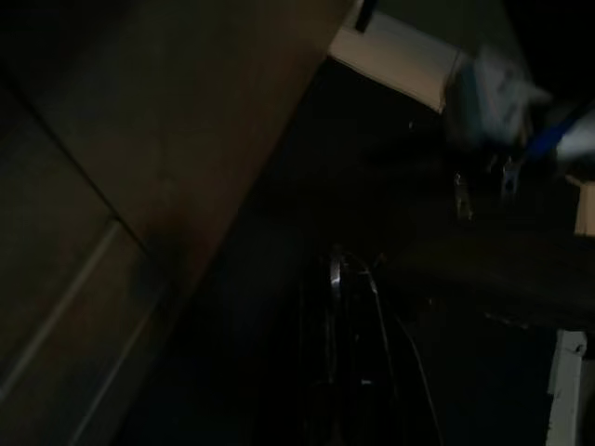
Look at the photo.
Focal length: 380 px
depth offset pixel <180, 190> relative to pixel <178, 123> (cm) = 8.8
pixel <67, 269> distance from viewpoint (cm) = 26.5
pixel <21, 130> z distance from camera (cm) = 17.3
